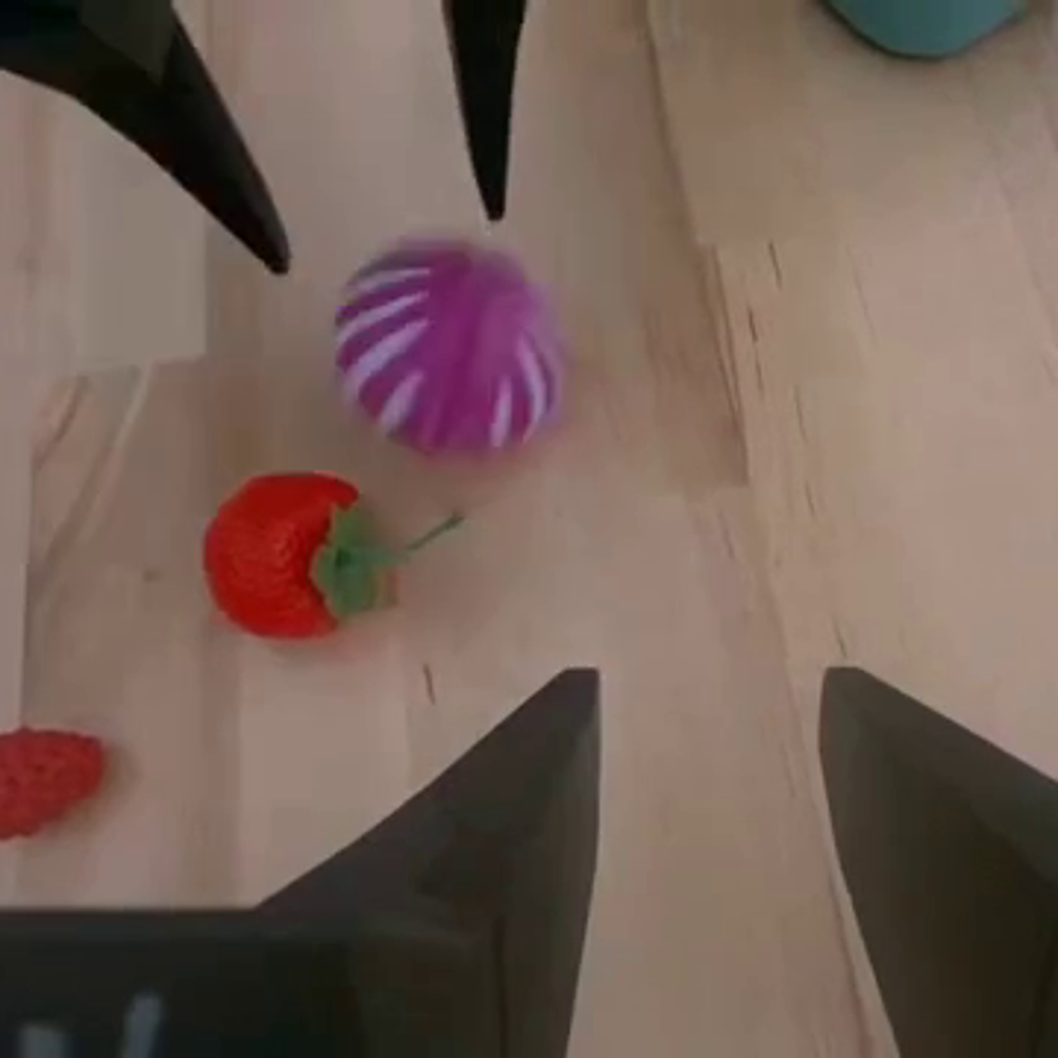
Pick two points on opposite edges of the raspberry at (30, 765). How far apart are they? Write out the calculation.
Physical size ≈ 2.3 cm
Edges: (13, 730), (59, 822)
Size in the image = √((59 − 13)² + (822 − 730)²) = 103 px
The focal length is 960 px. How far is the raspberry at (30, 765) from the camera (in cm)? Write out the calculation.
Depth = focal length × physical size / size in the image = 960 × 2.3 / 103 = 21.4 cm
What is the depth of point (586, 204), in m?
0.276
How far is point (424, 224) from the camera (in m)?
0.273
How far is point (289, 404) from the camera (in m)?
0.253
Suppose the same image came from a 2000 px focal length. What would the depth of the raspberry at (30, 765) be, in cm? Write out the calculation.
Depth = focal length × physical size / size in the image = 2000 × 2.3 / 103 = 44.7 cm
